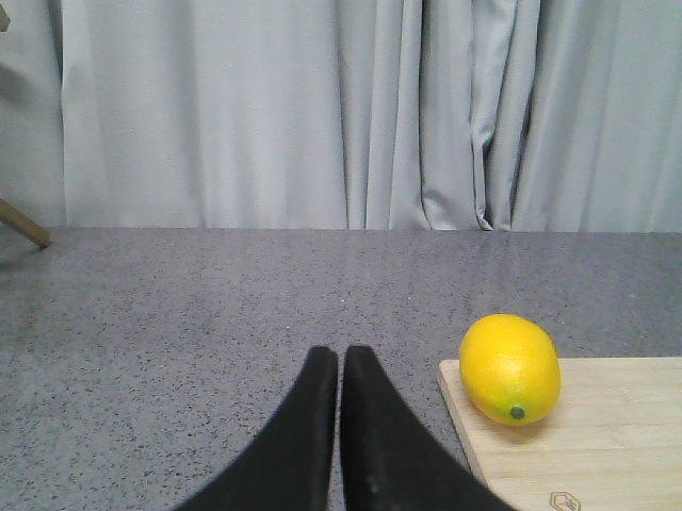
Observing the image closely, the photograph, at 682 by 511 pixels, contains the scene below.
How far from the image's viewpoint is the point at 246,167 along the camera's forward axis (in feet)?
2.30

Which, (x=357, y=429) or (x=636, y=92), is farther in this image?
(x=636, y=92)

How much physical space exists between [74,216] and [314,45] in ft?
1.28

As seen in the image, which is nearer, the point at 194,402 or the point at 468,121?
the point at 194,402

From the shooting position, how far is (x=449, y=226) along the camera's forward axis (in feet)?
2.48

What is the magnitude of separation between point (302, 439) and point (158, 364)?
401 millimetres

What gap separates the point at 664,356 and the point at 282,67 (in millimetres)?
513

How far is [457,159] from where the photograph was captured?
0.70 meters

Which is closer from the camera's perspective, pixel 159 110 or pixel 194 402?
pixel 194 402

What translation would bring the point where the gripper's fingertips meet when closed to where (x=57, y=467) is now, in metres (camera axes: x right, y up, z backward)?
(-0.181, -0.116, -0.222)

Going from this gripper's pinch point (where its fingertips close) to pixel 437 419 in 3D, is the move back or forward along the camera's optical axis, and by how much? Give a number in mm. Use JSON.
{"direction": "forward", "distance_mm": 274}

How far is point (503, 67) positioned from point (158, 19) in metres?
0.42

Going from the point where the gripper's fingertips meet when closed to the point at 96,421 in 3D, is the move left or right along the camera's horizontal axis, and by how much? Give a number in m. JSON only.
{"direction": "left", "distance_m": 0.174}

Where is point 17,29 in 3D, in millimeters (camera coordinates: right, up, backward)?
(-374, 237, -612)

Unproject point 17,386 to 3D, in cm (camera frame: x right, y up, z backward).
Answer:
(-25.0, -11.8, -41.0)

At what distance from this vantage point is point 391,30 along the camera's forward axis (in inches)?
24.99

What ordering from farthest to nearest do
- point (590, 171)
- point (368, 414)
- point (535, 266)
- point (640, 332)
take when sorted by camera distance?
point (590, 171), point (535, 266), point (640, 332), point (368, 414)

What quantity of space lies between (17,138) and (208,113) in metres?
0.24

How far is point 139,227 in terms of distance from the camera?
0.72 metres

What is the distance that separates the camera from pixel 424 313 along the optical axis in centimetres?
53.4

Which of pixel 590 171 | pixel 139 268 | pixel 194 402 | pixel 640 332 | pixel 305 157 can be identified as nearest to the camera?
pixel 194 402

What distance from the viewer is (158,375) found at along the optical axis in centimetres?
42.8

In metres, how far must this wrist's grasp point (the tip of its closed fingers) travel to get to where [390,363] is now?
0.35

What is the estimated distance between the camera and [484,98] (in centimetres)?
66.1

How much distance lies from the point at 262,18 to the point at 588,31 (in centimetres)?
40.2

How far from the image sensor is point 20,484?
0.33 m

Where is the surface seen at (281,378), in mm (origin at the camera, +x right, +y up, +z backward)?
(-49, -118, -429)
